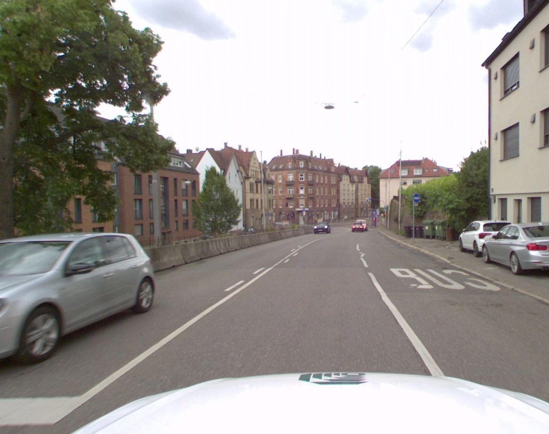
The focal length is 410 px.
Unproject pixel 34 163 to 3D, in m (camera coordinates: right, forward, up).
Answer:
(-8.75, 16.43, 1.97)

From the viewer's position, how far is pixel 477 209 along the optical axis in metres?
22.4

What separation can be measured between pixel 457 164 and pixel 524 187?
753cm

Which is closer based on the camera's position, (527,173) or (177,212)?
(527,173)

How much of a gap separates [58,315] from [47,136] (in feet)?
34.8

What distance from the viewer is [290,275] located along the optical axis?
11478 mm

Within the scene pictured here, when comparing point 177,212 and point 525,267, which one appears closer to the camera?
point 525,267

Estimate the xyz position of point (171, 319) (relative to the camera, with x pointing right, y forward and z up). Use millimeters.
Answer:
(-1547, 6597, -1576)

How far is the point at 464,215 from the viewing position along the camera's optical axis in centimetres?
2251

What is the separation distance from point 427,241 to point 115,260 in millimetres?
22430

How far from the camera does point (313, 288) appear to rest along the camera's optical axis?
8936 millimetres

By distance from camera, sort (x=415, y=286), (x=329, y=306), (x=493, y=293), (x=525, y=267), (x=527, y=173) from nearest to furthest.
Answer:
(x=329, y=306)
(x=493, y=293)
(x=415, y=286)
(x=525, y=267)
(x=527, y=173)

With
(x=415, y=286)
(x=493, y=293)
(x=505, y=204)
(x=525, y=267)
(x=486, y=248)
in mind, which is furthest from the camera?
(x=505, y=204)

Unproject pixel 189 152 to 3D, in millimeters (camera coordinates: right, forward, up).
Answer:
(-15062, 78177, 11765)

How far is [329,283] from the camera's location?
9.57 meters

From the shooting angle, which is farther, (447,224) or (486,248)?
(447,224)

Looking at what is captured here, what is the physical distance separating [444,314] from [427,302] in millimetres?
898

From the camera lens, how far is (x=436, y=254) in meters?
16.6

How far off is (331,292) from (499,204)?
1425 cm

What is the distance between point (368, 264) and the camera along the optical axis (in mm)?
13597

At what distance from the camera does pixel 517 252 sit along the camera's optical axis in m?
10.5

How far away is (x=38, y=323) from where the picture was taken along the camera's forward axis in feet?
16.7

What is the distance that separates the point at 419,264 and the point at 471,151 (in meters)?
13.2
